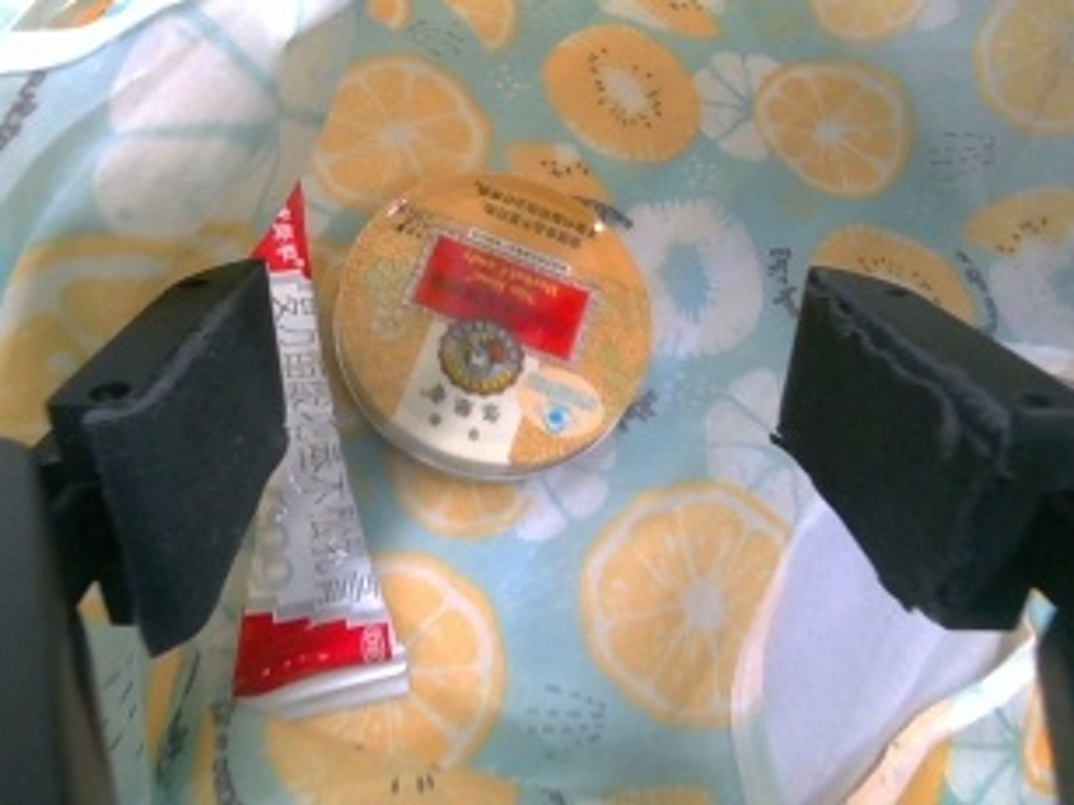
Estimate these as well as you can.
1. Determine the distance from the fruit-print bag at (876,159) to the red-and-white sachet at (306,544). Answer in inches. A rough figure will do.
About 8 in
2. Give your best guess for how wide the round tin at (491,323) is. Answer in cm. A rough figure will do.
About 7 cm
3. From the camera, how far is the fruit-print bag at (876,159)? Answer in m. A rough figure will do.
About 0.23 m
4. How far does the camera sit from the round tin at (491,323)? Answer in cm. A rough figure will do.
About 17 cm
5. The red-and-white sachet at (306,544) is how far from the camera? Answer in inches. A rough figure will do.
About 6 in
